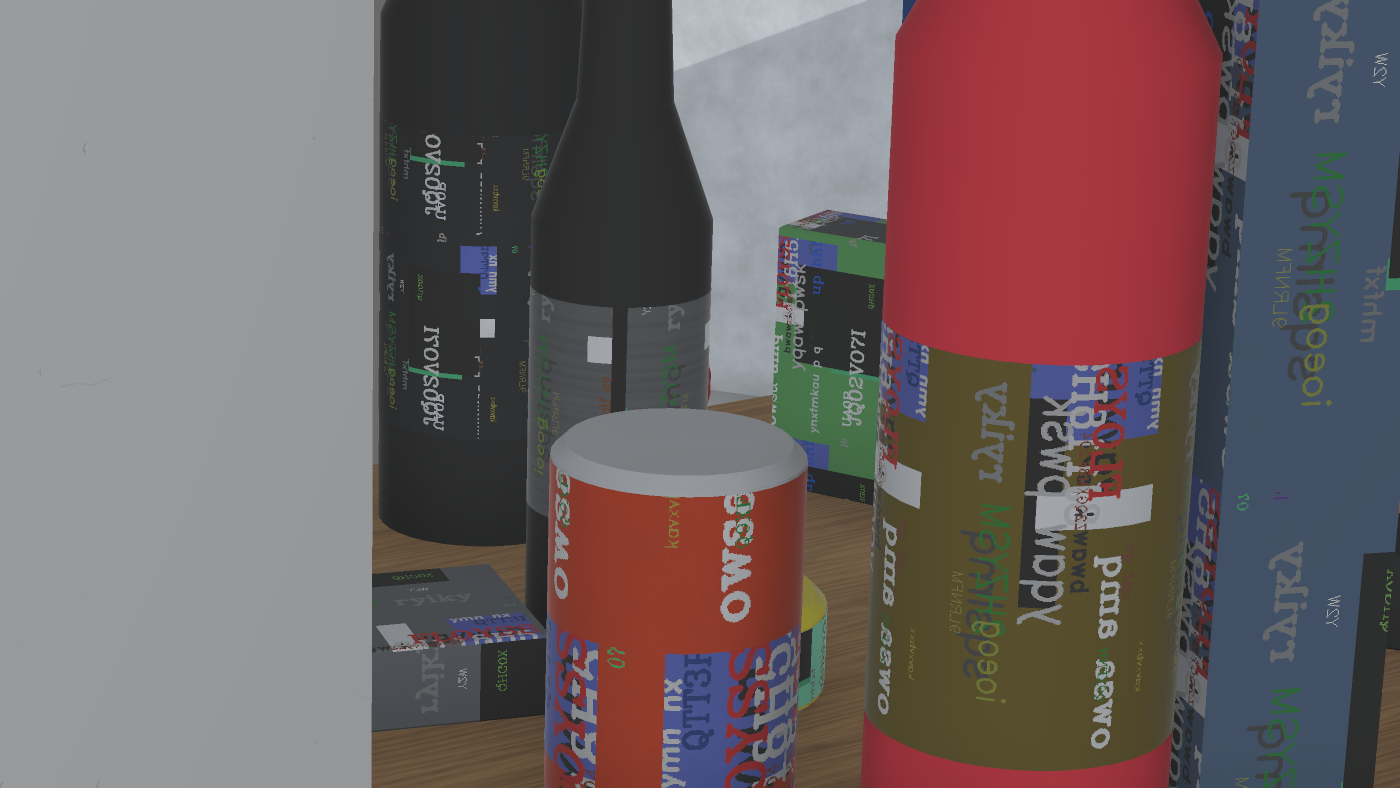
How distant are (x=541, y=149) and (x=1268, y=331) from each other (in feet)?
1.124

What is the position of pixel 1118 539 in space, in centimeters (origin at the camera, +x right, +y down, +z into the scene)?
(11.3, 3.9, 90.7)

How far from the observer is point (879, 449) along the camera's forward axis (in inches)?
36.78

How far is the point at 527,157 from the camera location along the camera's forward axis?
46.31 inches

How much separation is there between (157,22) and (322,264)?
2.69 inches

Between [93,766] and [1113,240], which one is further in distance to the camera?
[1113,240]

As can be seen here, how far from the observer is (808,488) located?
128.4 centimetres

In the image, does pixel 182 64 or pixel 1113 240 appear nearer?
pixel 182 64

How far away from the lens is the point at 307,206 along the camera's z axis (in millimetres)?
694

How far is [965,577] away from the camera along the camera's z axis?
2.988 feet

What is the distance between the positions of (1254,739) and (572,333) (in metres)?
0.272

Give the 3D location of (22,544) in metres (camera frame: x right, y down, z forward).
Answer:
(-0.133, 0.030, 0.662)

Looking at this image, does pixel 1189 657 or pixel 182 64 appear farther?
pixel 1189 657

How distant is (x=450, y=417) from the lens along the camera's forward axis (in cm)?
120.0

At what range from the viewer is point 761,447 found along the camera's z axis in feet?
3.161

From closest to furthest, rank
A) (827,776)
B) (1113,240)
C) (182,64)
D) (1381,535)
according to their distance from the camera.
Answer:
1. (182,64)
2. (1113,240)
3. (1381,535)
4. (827,776)

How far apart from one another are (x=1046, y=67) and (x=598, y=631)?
0.209m

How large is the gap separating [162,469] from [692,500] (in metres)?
0.273

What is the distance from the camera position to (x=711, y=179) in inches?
146.73

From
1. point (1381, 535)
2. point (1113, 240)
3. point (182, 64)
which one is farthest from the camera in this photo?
point (1381, 535)

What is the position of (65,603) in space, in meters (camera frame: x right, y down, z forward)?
(-0.126, 0.042, 0.672)

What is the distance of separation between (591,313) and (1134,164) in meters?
0.262

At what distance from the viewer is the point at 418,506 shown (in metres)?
1.214
